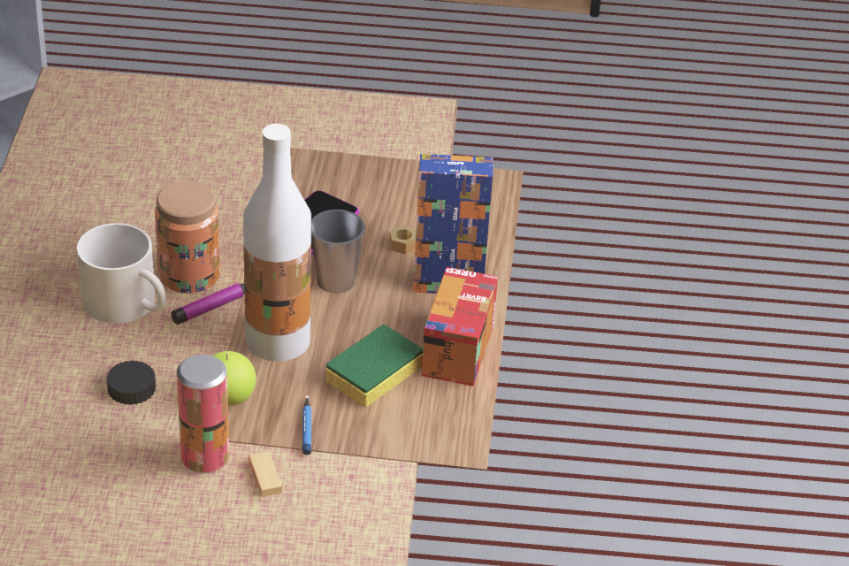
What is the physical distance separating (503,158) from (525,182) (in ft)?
0.274

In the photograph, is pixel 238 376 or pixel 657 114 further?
pixel 657 114

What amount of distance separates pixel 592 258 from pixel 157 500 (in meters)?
1.572

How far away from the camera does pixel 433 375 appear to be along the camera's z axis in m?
2.251

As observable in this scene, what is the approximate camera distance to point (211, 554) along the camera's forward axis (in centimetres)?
203.7

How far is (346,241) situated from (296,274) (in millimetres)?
131

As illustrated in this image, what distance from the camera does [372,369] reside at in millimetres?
2221

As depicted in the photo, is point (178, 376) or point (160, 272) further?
point (160, 272)

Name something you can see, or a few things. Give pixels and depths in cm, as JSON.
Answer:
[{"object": "nut", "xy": [402, 240], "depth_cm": 242.1}, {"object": "pen", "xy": [307, 428], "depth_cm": 217.0}]

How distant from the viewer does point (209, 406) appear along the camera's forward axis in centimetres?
205.9

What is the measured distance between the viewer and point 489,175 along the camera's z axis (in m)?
2.253

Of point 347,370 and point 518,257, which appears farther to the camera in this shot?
point 518,257

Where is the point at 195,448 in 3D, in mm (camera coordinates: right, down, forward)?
(-247, 179, 2099)

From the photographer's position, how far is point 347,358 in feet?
7.326

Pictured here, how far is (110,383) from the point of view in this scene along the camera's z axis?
2202mm

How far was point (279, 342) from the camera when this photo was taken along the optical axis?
2248 millimetres

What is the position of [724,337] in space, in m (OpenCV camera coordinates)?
(0.520, 0.094, 3.373)

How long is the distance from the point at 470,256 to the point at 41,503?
592 mm
